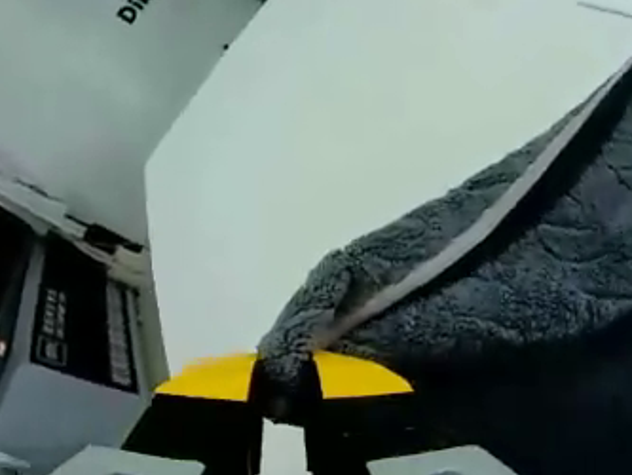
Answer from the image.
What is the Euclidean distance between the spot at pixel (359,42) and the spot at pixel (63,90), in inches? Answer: 84.7 inches
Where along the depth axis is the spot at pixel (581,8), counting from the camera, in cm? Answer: 19.3 centimeters
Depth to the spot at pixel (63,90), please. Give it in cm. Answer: 182.4 centimeters
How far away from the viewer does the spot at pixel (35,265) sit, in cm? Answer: 175.0 centimeters
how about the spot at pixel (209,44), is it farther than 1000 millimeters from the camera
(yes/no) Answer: yes
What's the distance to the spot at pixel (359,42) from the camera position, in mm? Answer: 362 millimeters
